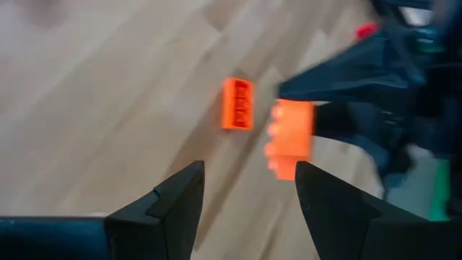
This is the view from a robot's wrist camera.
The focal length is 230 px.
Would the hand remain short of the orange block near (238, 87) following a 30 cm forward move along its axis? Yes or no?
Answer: No.
